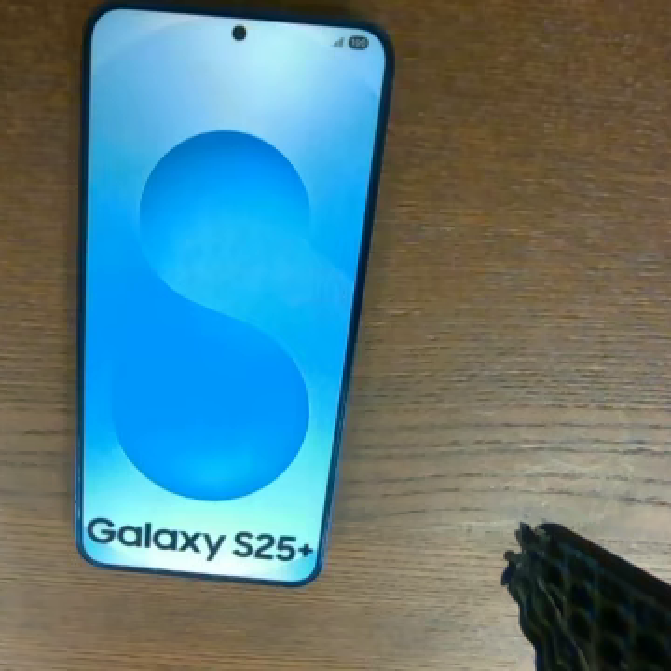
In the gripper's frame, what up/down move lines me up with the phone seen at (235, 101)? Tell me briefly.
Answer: The gripper should go 5.9 centimeters up.
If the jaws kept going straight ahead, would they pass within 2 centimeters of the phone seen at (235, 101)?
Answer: no
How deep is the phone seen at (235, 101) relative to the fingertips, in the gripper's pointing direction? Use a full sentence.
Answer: Moving straight along its axis, the tool tip reaches the level of the phone seen at (235, 101) after 9.0 centimeters.
